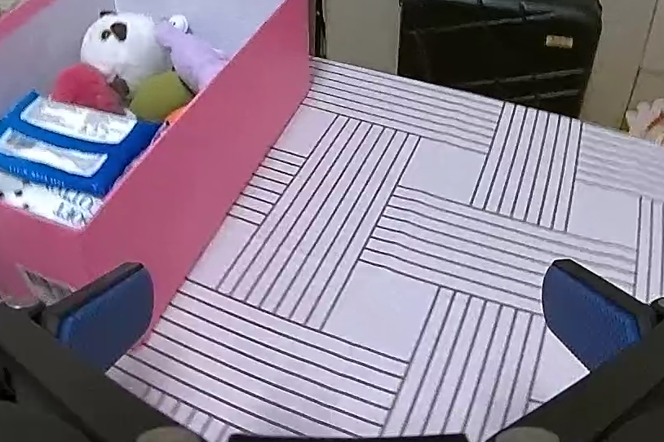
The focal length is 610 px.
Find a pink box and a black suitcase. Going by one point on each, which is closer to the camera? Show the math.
Pink box: at (166, 207), depth ~ 32.9 cm
Black suitcase: at (511, 41), depth ~ 101.7 cm
Compare the depths: 32.9 < 101.7
Answer: pink box
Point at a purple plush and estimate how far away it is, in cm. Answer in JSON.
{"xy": [193, 60], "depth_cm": 45.1}
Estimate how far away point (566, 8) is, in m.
0.975
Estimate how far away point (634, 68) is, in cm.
121.7
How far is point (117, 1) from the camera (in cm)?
54.5
